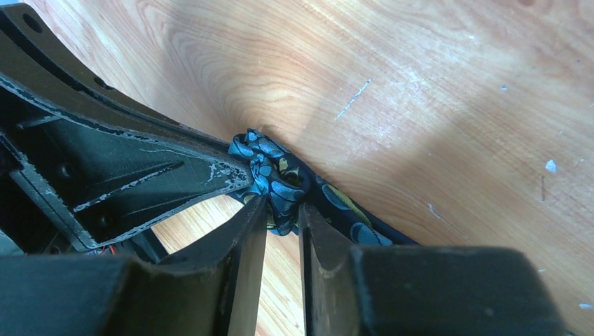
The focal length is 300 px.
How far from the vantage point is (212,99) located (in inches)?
7.09

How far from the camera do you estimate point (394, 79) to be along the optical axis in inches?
4.54

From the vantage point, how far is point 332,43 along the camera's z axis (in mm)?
127

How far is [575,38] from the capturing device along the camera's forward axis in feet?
0.27

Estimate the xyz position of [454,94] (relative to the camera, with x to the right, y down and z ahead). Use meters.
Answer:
(0.056, -0.025, 0.104)

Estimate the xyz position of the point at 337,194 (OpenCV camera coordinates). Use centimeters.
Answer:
(2.0, 1.3, 13.8)

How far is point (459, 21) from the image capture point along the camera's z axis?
98 millimetres

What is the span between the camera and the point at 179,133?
143 mm

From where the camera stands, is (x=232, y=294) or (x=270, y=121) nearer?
(x=232, y=294)

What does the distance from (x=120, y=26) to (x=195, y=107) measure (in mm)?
98

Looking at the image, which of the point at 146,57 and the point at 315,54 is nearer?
the point at 315,54

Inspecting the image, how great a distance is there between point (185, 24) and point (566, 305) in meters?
0.22

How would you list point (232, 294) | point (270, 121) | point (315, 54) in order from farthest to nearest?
point (270, 121)
point (315, 54)
point (232, 294)

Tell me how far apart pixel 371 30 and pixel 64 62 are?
129 mm

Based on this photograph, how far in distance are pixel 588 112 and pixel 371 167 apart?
0.228ft

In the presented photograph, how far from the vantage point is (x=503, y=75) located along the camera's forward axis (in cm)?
9.5

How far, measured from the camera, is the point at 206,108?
186 millimetres

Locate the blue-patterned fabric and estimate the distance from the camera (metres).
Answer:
(270, 172), 0.146 metres
